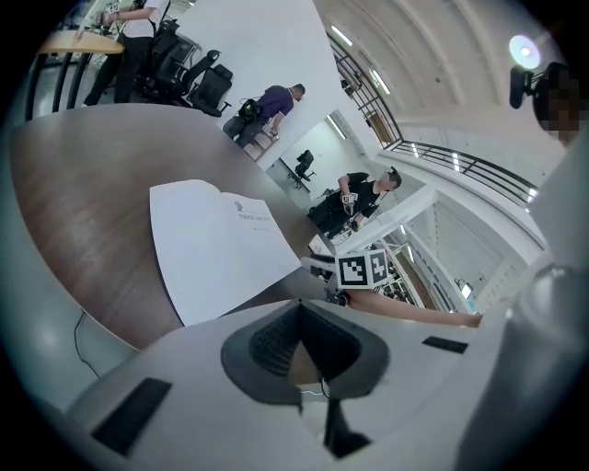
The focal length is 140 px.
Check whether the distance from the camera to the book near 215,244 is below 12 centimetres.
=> no
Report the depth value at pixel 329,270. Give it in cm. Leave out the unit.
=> 29.1
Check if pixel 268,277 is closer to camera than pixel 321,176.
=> yes
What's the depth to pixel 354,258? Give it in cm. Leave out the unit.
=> 23.5
